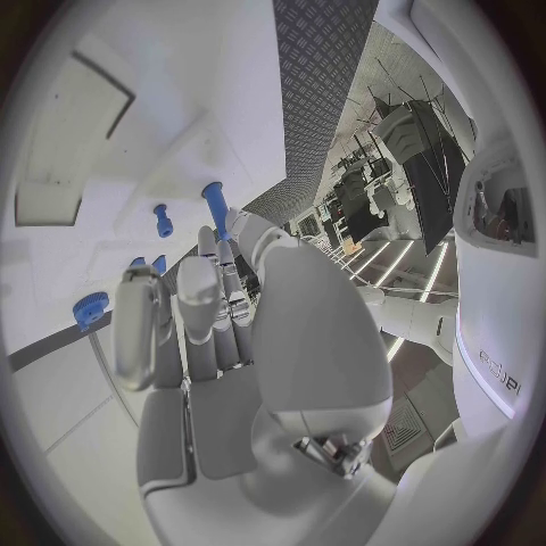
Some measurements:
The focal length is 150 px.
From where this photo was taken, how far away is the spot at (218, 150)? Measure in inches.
about 4.0 in
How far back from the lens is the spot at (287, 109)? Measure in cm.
about 10.1 cm
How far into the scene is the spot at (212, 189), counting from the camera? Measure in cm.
about 12.8 cm
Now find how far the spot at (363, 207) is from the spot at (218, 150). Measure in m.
about 2.766 m
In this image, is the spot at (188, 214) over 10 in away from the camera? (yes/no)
no
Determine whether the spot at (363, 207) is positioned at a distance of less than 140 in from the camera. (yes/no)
yes
